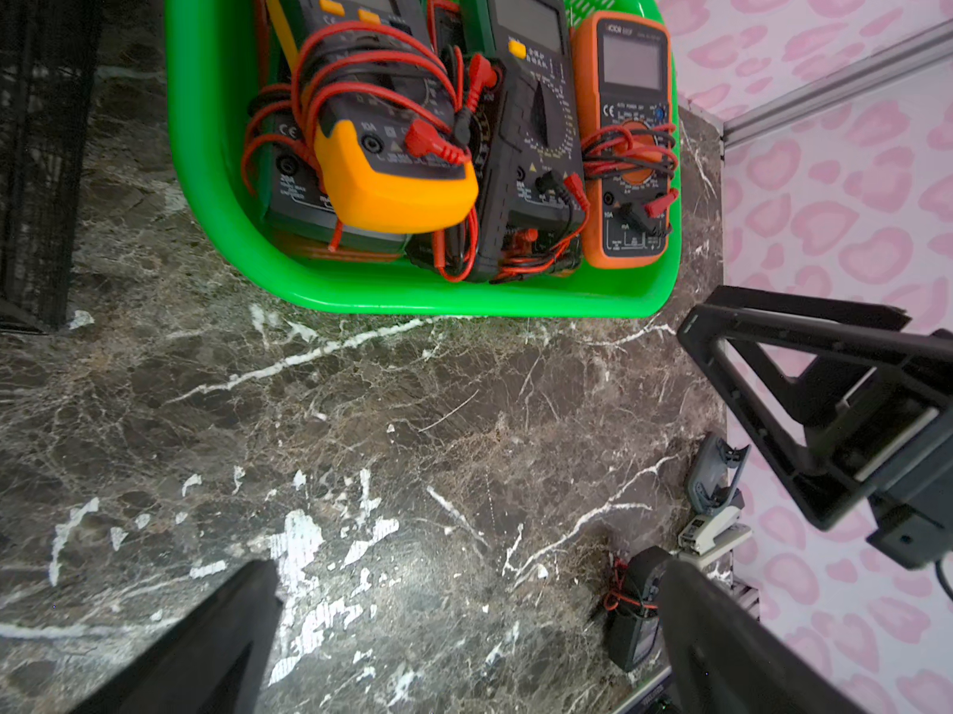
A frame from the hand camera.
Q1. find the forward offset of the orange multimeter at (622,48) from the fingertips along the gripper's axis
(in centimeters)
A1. 30

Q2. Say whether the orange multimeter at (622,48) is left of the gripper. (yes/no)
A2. no

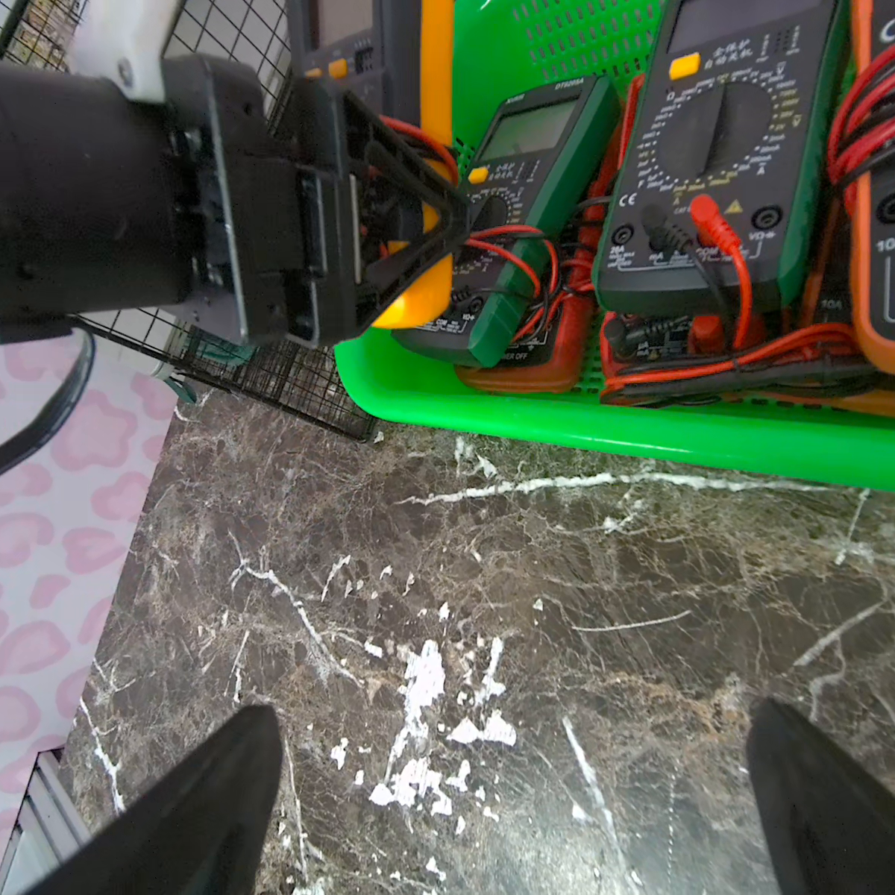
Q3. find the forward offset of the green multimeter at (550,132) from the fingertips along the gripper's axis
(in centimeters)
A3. 27

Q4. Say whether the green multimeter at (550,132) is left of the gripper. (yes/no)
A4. no

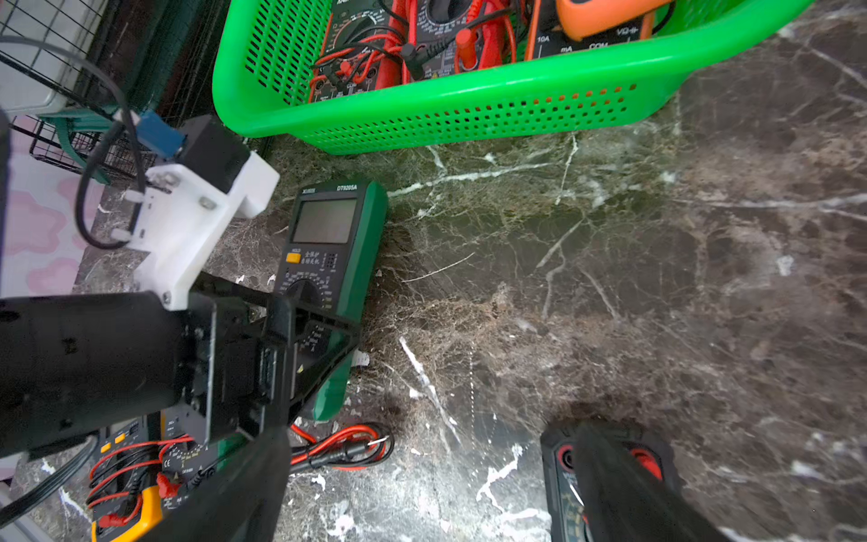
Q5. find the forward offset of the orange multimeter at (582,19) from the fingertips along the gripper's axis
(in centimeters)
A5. 13

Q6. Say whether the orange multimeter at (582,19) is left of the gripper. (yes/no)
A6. no

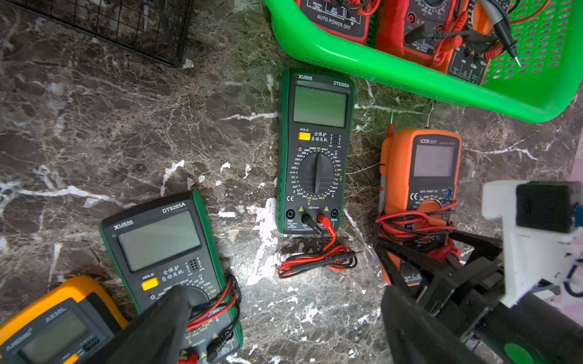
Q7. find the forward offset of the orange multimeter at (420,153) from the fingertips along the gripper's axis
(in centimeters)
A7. 15

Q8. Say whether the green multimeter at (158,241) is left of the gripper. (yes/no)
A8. yes

